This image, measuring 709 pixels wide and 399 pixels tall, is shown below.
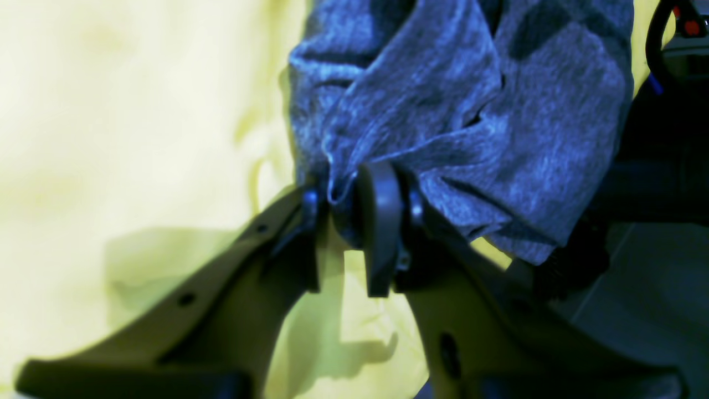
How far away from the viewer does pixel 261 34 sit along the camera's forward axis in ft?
0.431

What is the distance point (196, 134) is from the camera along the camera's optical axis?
0.124m

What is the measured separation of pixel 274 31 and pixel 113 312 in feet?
0.441

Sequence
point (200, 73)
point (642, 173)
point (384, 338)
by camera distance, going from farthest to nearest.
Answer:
point (642, 173)
point (384, 338)
point (200, 73)

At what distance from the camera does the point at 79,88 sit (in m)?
0.105

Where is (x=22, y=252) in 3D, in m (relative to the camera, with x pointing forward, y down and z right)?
(0.103, 0.017, -0.118)

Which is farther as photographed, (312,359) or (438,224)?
(312,359)

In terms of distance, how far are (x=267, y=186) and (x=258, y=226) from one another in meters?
0.055

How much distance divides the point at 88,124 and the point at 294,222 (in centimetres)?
8.8

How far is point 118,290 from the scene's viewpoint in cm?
11.7

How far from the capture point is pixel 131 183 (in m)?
0.116

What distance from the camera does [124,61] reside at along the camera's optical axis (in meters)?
0.110

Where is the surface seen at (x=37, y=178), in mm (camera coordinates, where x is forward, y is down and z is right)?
(103, -9, -112)

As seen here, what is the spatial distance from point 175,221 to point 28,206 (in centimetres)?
4.5

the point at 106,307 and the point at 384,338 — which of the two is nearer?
the point at 106,307

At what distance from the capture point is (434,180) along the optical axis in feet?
0.486

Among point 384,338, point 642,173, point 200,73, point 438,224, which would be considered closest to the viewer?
point 438,224

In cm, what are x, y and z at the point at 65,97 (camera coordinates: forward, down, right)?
(10.4, -3.7, -10.3)

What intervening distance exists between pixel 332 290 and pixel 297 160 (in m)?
0.070

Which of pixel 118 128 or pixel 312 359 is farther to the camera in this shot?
pixel 312 359

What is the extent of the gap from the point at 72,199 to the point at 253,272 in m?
0.089

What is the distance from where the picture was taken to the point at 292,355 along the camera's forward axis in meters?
0.152

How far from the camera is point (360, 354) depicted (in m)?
0.175
